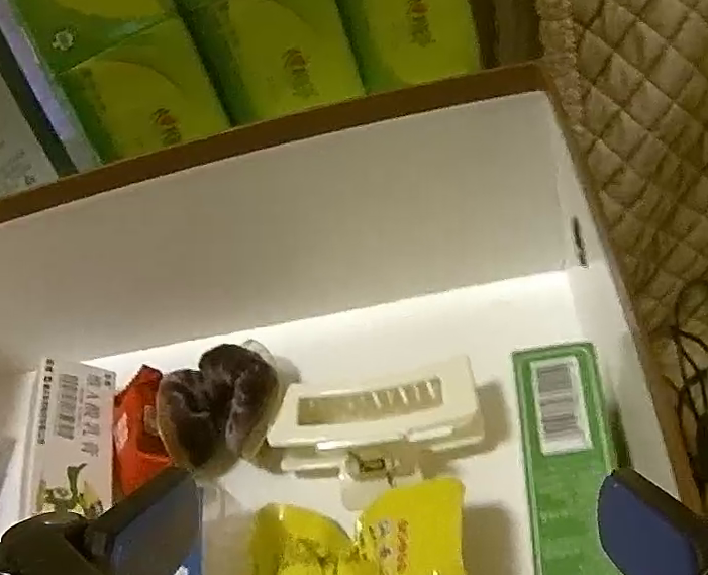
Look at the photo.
how far away is pixel (15, 151) from the camera in this shot
(in inches) No need to be exact. Answer: 19 inches
how far away is pixel (191, 299) from the camera in this shot
(in inches) No need to be exact. Answer: 14 inches
how far away is pixel (279, 323) from the camera in this shot
(in inches) No need to be exact. Answer: 15 inches
how far away is pixel (389, 202) from the camera in this shot
(in inches) No need to be exact. Answer: 13 inches
how far away is pixel (393, 58) from the camera in this shot
(in inches) No need to be exact. Answer: 17 inches
